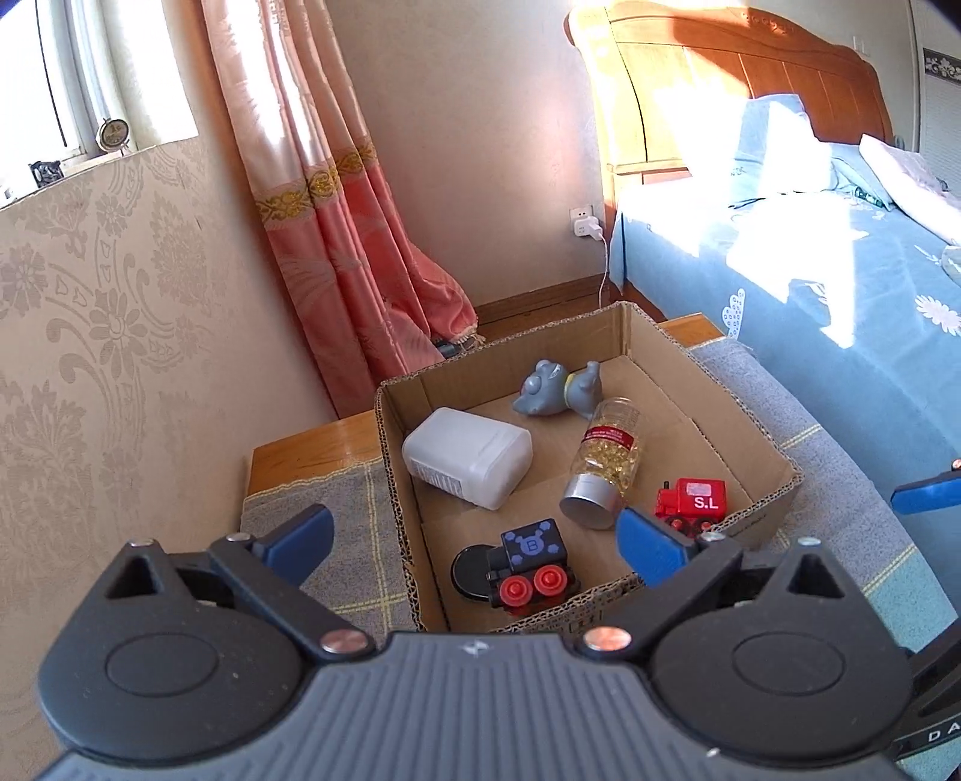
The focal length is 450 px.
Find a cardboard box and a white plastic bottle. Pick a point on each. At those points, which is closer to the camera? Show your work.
Cardboard box: pixel (769, 449), depth ≈ 25.1 cm
White plastic bottle: pixel (469, 466), depth ≈ 31.3 cm
Depths: 25.1 < 31.3
Closer: cardboard box
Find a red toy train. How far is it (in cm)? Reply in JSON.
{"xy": [691, 502], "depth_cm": 26.9}
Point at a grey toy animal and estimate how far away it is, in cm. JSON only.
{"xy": [559, 391], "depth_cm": 37.5}
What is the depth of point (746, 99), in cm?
103.7
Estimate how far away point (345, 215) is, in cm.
75.0
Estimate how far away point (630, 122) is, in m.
1.056
